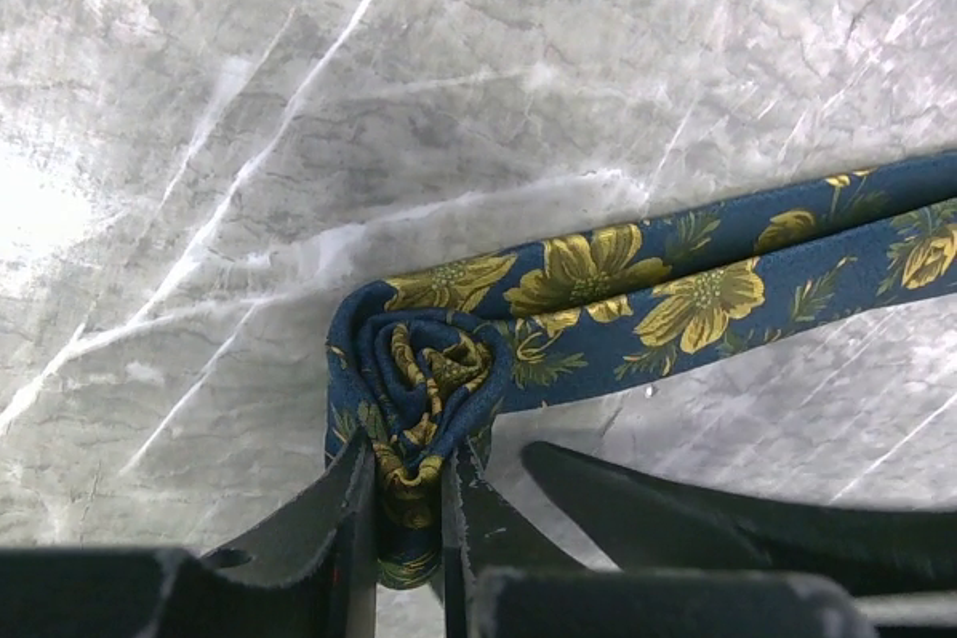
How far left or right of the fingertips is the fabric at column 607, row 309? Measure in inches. 2.0 in right.
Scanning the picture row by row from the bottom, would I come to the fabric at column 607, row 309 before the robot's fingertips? No.
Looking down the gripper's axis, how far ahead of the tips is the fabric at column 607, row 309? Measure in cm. 4.5 cm.
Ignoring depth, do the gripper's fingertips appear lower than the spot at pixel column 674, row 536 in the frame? No.
